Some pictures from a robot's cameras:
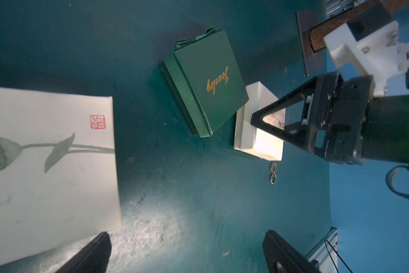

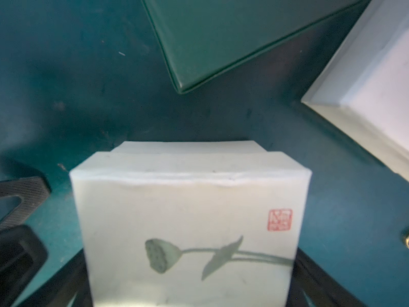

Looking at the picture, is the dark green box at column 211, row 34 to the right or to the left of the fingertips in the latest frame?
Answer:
right
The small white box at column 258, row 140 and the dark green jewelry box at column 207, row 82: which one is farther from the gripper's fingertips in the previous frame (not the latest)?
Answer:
small white box
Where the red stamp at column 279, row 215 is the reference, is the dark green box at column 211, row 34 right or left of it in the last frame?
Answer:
left
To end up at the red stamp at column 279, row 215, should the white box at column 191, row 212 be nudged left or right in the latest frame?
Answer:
right
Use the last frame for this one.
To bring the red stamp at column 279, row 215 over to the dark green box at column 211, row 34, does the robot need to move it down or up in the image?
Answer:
up
